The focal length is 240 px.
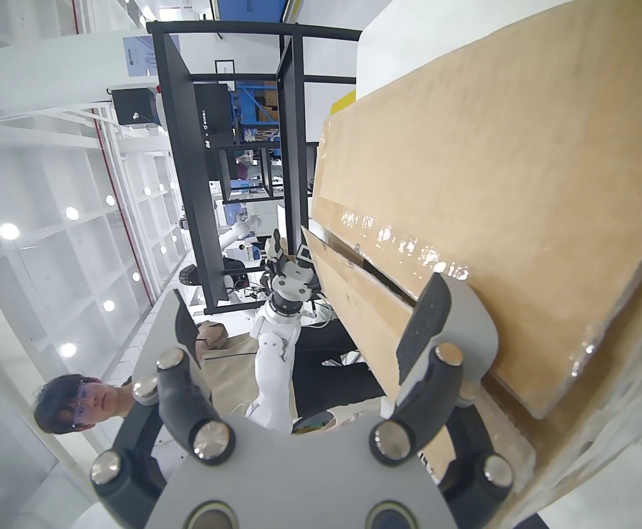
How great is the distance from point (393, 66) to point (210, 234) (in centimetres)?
72.0

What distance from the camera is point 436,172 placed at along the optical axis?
11.8 cm

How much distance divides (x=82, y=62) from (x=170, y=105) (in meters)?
3.831

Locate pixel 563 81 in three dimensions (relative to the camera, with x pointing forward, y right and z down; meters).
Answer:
(0.064, 0.076, -0.055)

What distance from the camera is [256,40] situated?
9.345 feet

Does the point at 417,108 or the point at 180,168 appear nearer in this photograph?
the point at 417,108

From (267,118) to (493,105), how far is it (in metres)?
3.347

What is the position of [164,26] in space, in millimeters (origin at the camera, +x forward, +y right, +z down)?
(515, -344, -550)

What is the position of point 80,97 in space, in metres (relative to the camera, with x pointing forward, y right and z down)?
(2.809, -2.931, -2.094)

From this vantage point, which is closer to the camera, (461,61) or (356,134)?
(461,61)

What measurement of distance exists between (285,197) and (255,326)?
60.6cm

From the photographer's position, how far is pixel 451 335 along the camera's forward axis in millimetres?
76

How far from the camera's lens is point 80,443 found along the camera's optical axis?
2.229 m

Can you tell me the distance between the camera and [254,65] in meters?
2.944

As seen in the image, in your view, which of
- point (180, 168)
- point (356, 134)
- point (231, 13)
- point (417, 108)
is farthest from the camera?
point (231, 13)

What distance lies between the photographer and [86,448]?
2.256 meters

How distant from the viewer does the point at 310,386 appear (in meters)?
0.771

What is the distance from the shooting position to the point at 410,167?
5.38 inches

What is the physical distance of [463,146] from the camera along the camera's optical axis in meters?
0.100

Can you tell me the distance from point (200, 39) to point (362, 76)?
3.557m

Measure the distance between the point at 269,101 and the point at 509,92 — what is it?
3.390 meters

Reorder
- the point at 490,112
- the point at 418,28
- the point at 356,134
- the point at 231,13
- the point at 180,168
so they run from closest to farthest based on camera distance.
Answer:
the point at 490,112 → the point at 356,134 → the point at 418,28 → the point at 180,168 → the point at 231,13
